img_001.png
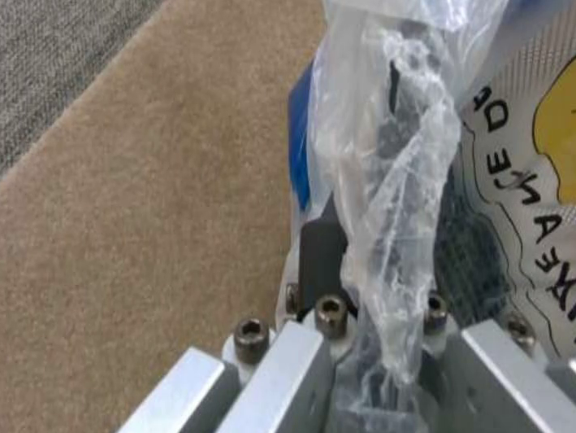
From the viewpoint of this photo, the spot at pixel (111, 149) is 37.3 cm away.
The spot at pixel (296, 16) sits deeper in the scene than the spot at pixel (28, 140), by 9.1 cm.
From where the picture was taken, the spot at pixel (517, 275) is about 23.4 cm away.
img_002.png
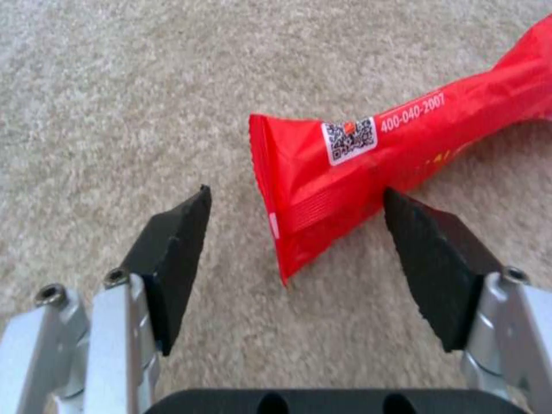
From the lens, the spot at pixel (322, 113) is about 17.8 cm away.
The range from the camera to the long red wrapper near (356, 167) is 12.5 cm.
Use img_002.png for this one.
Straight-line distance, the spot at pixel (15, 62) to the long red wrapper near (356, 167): 24.3 cm.
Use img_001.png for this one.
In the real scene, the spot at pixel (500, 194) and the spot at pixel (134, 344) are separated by 28.1 cm, point to point.
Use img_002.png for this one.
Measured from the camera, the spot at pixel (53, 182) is 14.6 cm away.
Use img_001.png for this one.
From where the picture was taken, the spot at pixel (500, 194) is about 23.2 cm away.
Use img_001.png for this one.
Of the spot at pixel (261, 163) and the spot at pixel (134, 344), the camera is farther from the spot at pixel (261, 163).
